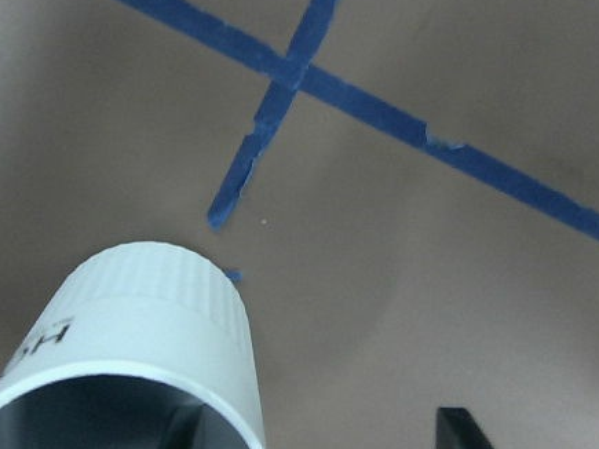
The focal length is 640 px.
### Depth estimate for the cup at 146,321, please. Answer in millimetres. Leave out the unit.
175

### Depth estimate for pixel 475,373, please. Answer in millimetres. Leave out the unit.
274

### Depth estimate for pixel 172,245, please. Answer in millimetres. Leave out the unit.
238

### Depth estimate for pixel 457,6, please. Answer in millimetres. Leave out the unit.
226

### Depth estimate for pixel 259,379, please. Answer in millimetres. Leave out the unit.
262

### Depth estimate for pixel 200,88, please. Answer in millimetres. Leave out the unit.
223

